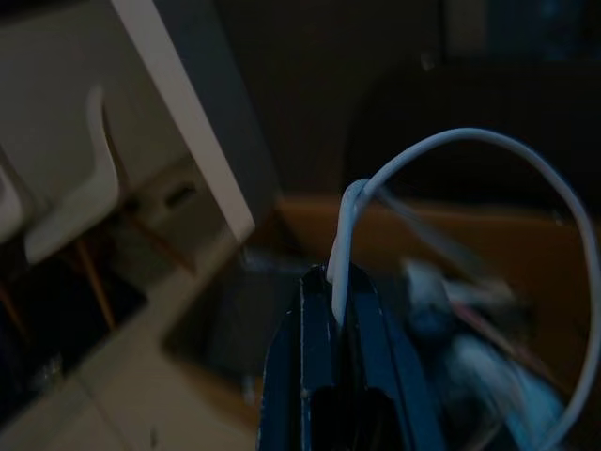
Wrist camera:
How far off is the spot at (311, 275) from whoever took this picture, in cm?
9.4

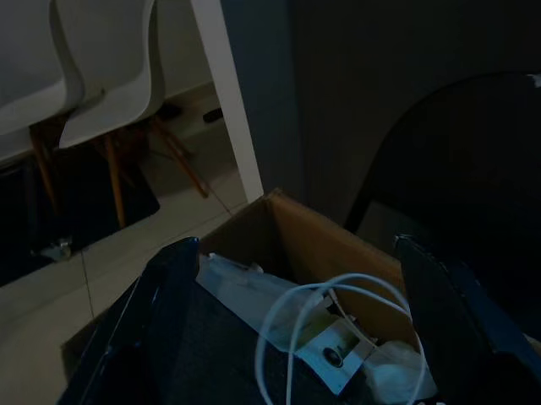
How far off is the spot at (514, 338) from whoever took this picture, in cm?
6.5

